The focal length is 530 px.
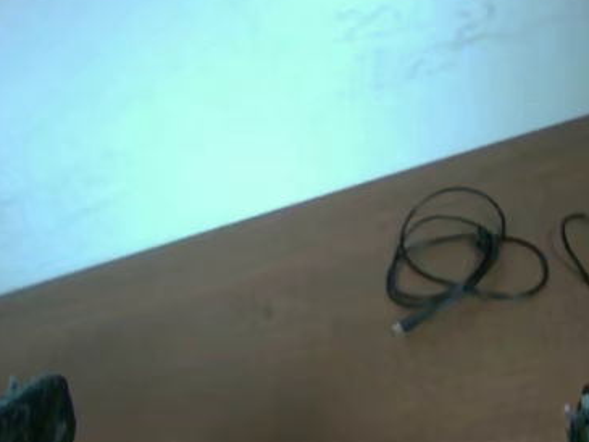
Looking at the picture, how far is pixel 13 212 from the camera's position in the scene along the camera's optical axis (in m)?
0.74

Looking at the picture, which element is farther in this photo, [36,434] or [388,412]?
[388,412]

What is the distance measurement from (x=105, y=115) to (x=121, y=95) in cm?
3.5

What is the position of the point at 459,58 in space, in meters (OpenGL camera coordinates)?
(0.188, 0.185, -0.582)

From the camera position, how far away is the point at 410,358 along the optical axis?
40.9 cm

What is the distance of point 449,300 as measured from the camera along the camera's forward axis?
44.3 centimetres

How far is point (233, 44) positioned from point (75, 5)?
177mm

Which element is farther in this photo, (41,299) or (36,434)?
(41,299)

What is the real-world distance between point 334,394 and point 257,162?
34.4 cm

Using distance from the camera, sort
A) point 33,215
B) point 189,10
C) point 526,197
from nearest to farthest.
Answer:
point 526,197 → point 189,10 → point 33,215

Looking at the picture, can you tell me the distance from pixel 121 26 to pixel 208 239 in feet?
0.92

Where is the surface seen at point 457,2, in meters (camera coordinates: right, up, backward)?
(0.177, 0.236, -0.551)

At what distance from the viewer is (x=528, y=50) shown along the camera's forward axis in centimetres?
57.0

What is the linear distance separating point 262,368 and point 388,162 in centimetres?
31.6

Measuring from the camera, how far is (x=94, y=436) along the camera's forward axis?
0.48 metres

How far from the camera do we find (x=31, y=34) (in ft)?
2.00

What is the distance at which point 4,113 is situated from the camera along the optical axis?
2.178ft

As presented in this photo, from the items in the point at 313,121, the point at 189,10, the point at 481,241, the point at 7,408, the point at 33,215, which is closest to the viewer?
the point at 7,408

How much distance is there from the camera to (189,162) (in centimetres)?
67.9

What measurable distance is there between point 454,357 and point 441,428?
0.06m

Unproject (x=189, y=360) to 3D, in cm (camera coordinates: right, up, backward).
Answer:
(-10.1, -13.5, -51.7)

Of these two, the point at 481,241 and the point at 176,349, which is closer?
the point at 481,241

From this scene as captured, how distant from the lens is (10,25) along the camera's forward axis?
60.5 centimetres
